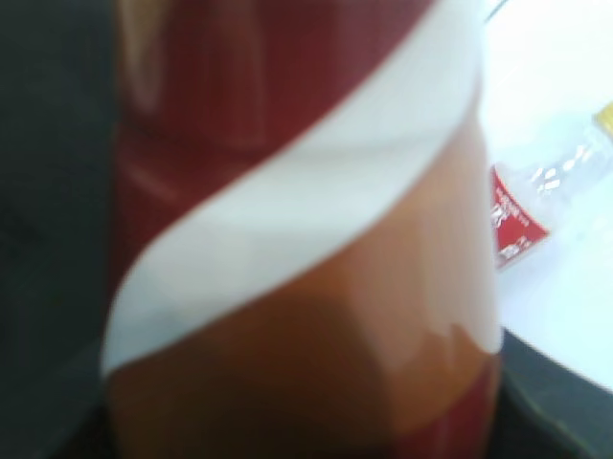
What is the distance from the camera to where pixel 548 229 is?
0.935 ft

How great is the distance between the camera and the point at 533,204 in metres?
0.284

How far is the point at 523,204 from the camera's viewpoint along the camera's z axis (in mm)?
281

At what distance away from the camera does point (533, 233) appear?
28.2 cm

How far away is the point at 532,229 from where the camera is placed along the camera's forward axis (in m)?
0.281
